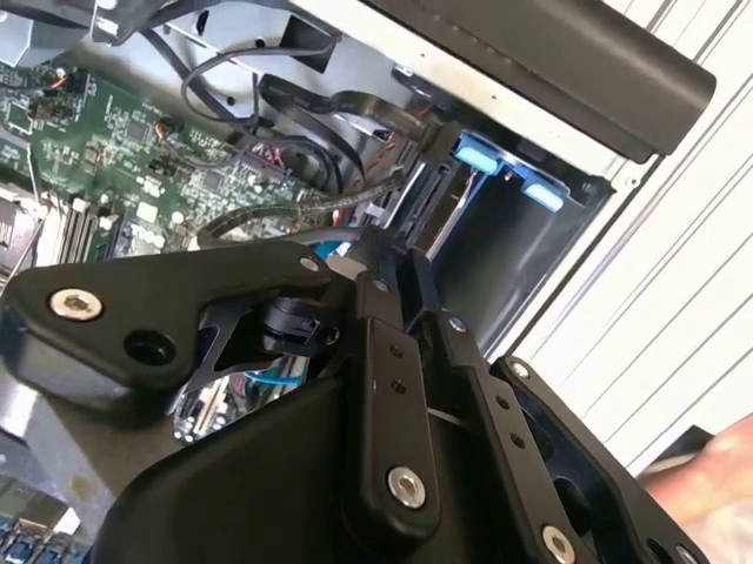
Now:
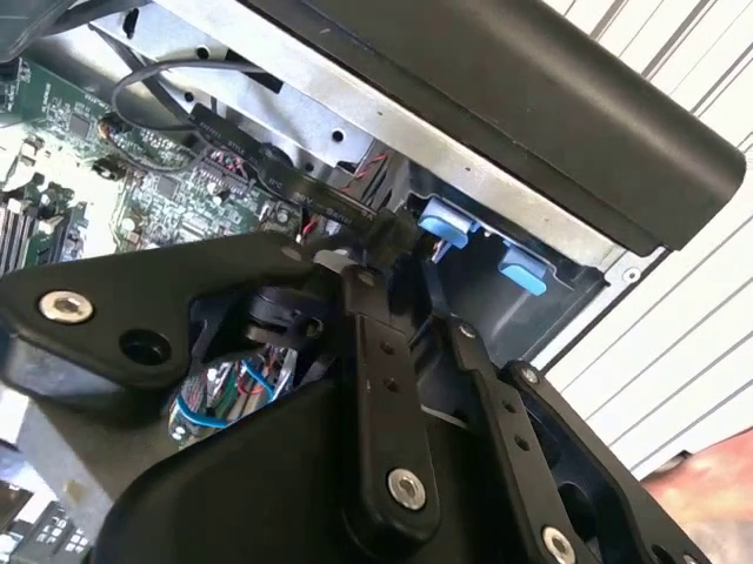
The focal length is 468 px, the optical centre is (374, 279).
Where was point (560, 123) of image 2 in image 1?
[564, 54]
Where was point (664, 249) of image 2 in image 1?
[657, 156]
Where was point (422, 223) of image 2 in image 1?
[458, 154]
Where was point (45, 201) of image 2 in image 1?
[104, 201]
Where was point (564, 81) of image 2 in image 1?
[564, 20]
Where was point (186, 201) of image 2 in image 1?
[229, 194]
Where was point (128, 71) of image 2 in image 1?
[179, 81]
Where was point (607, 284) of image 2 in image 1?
[614, 191]
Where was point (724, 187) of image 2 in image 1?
[700, 100]
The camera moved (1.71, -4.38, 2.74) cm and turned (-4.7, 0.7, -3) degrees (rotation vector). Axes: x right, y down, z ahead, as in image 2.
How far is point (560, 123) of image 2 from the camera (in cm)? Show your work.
Same point in image 1: (564, 54)
Lens distortion: small
Without the rotation = (564, 54) rotated by (4.7, -0.7, 3) degrees = (578, 17)
Shift in y = 17 − 123 = -106 px
Pixels from centre = 17 − 279 = -262 px
Depth = (focal length × move down − pixels from centre × move ahead) ÷ shift = (468 × (-4.38) − (-262) × 2.74) ÷ (-106) = (-2049.84 − (-717.88)) ÷ (-106) = -1331.96 ÷ (-106) = 12.6 cm
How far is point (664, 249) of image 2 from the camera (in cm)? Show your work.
Same point in image 1: (657, 156)
Lens distortion: small
Without the rotation = (657, 156) rotated by (4.7, -0.7, 3) degrees = (663, 130)
Shift in y = 130 − 249 = -119 px
Pixels from centre = 130 − 279 = -149 px
Depth = (focal length × move down − pixels from centre × move ahead) ÷ shift = (468 × (-4.38) − (-149) × 2.74) ÷ (-119) = (-2049.84 − (-408.26)) ÷ (-119) = -1641.58 ÷ (-119) = 13.8 cm
